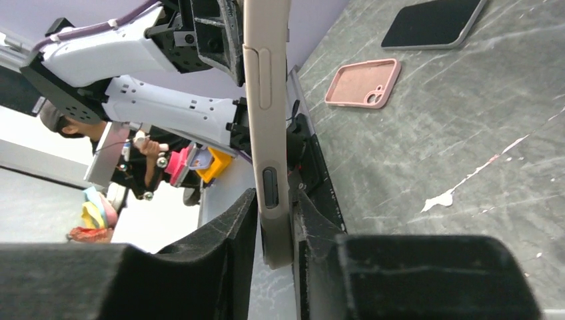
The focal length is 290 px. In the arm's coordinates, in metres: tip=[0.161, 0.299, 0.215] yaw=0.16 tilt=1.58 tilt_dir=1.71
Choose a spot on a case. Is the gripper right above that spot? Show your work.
Case: pixel (266, 100)
Going straight down, the gripper lands at: (479, 276)
Gap right in the image ≈ 0.057 m (as if seen from straight overhead; perspective puts the point's pixel left of the landing spot)
Gap up in the image ≈ -0.014 m (as if seen from straight overhead; perspective puts the point's pixel above the landing spot)
Image right, in the arm's axes = (cos(yaw), sin(yaw)) = (cos(0.16), sin(0.16)) = (0.987, 0.159)
Image up, in the arm's axes = (-sin(yaw), cos(yaw)) = (-0.159, 0.987)
Move = gap right × image right + gap up × image up = 0.057 × (0.987, 0.159) + (-0.014) × (-0.159, 0.987) = (0.058, -0.005) m
New position = tip + move = (0.161, 0.299) + (0.058, -0.005) = (0.219, 0.294) m
Distance to move = √(0.058² + (-0.005)²) = 0.058 m
Lined up (within 0.02 m)? 0.058 ≥ 0.02, so no
